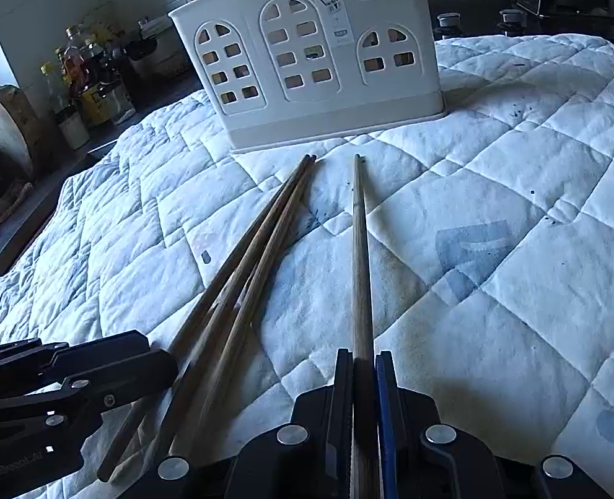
measured depth of the surface at 404,68: 252mm
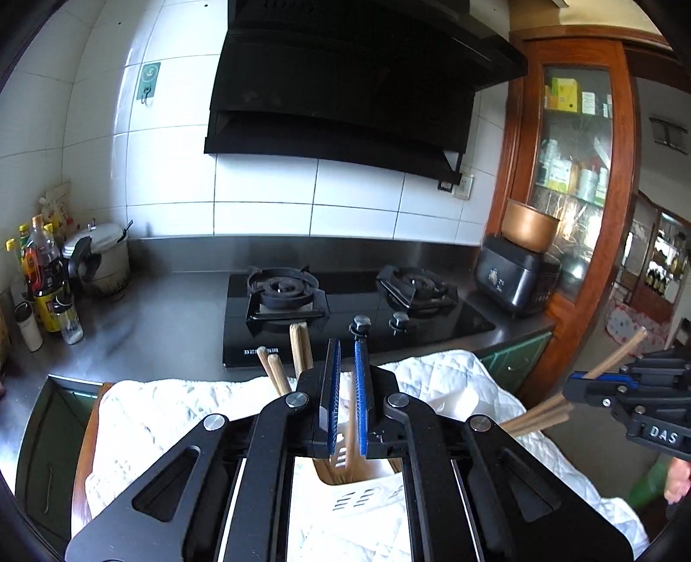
measured depth of the surface at 518,369: 810mm
